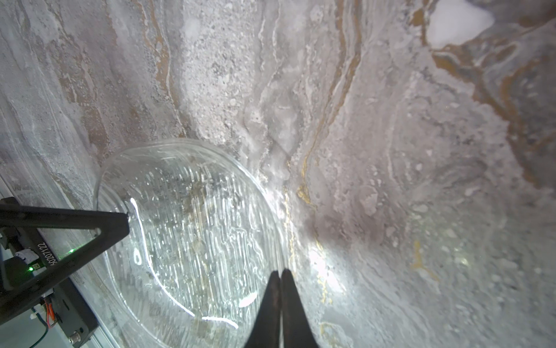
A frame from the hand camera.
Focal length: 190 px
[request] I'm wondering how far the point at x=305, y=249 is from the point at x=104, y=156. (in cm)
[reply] 18.3cm or so.
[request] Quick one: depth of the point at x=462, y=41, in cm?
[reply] Estimated at 7.4cm.
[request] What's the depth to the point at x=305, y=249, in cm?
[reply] It's 11.5cm away.
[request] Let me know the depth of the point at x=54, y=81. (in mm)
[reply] Maybe 173mm.
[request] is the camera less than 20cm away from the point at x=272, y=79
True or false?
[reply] True.
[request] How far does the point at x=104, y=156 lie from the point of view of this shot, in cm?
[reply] Its depth is about 16.8cm.
